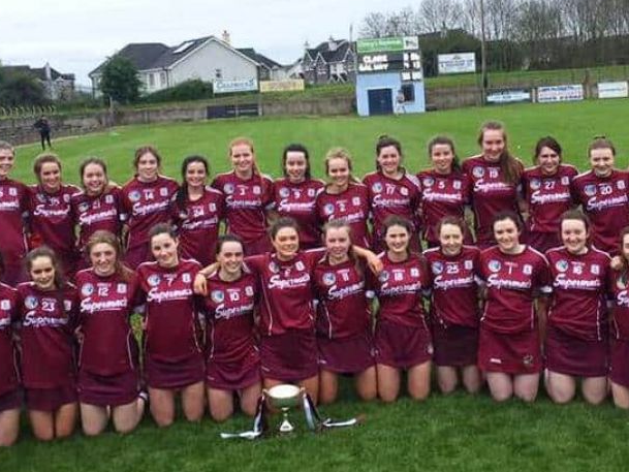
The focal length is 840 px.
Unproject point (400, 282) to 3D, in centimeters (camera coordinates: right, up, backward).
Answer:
(65, -35, -631)

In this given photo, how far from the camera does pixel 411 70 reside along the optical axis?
187ft

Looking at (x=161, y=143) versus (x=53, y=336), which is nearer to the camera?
(x=53, y=336)

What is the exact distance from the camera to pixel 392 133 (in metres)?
31.2

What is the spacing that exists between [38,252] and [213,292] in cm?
123

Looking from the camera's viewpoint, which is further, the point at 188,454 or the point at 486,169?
the point at 486,169

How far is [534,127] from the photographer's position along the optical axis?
2932cm

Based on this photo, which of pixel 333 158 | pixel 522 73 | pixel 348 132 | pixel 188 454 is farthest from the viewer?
pixel 522 73

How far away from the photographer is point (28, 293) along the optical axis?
5.96 m

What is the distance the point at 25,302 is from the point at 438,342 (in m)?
3.01

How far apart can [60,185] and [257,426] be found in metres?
3.10

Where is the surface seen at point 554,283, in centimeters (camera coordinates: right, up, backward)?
(175, -35, -603)

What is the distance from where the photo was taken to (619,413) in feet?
18.5

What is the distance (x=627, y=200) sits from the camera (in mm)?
6880

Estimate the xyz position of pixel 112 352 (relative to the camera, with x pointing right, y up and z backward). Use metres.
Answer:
(-1.42, -0.82, -5.98)

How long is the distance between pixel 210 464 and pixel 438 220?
9.92 ft

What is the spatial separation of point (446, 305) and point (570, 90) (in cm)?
5384

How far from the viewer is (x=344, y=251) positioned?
20.6ft

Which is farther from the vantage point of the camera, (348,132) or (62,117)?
(62,117)

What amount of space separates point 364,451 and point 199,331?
1.63m

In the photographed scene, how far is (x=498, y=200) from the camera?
23.5 ft

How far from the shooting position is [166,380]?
6.05 metres

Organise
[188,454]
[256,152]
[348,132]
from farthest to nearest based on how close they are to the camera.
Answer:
[348,132] > [256,152] > [188,454]
